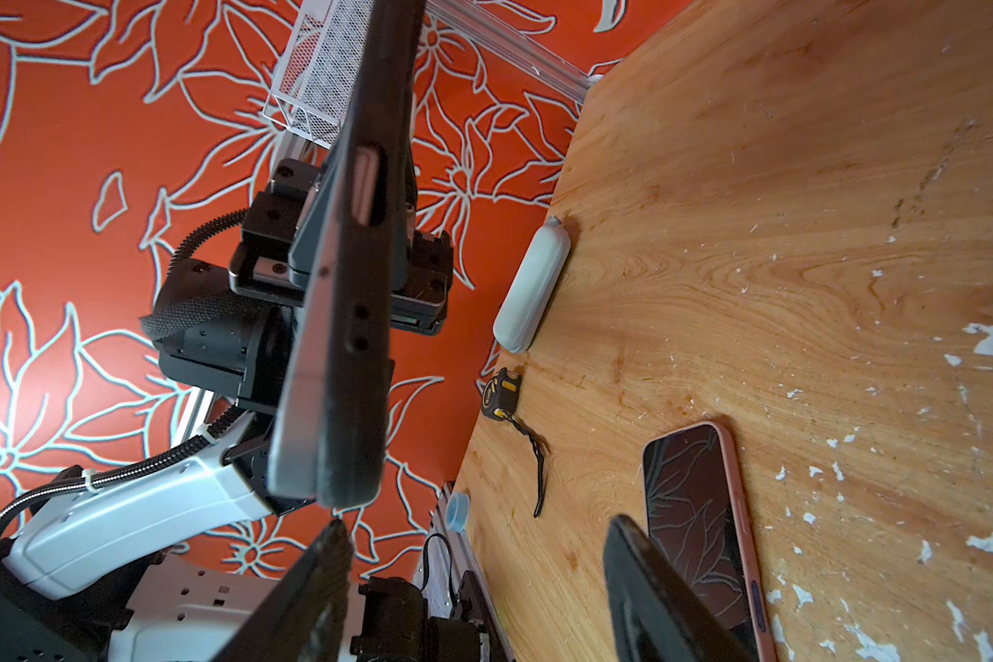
Relative to the gripper, the phone is on the right.
The phone lies ahead of the gripper tips, along the gripper axis, by 12.4 centimeters.
